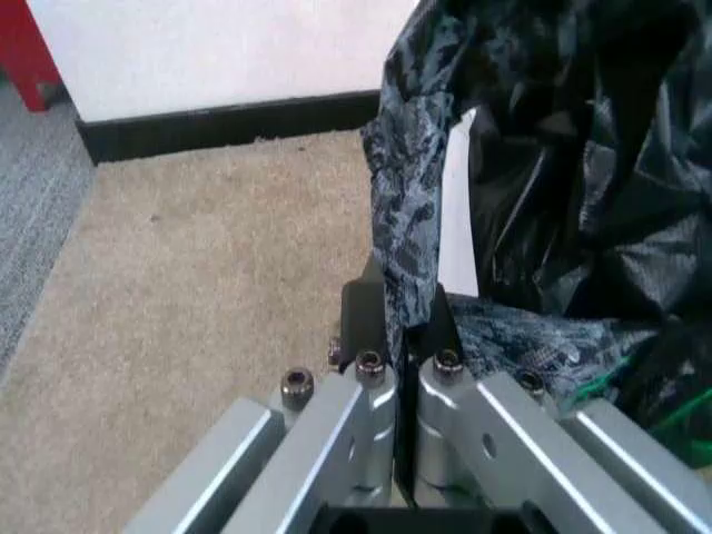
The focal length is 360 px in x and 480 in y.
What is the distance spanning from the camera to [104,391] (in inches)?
14.77

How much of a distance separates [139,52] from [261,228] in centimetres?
26.6

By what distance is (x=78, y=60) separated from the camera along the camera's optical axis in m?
0.510

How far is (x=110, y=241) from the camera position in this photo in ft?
1.608

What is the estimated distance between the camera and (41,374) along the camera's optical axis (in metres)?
0.380

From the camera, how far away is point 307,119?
601mm

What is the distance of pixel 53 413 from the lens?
35.7 cm

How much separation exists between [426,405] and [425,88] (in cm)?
6.0

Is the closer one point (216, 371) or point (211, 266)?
point (216, 371)

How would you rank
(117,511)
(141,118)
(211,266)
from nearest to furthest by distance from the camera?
1. (117,511)
2. (211,266)
3. (141,118)

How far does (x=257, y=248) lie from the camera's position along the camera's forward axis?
0.484m

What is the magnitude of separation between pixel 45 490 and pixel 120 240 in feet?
0.826

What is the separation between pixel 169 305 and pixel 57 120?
0.472 metres

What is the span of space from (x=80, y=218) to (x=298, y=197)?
1.038 ft

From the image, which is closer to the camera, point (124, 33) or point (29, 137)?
point (124, 33)

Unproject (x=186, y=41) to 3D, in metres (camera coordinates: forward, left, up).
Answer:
(0.517, 0.244, 0.249)

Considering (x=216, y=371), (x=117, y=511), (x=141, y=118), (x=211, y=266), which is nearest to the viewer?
(x=117, y=511)

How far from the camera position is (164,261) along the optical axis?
47.3 cm

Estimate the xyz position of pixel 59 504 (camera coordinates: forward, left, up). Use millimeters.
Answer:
(315, 261, -155)

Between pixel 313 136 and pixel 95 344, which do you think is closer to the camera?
pixel 95 344

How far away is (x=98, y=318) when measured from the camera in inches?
16.64

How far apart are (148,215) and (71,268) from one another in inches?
4.19

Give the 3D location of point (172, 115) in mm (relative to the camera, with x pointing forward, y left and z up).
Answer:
(570, 290, 187)
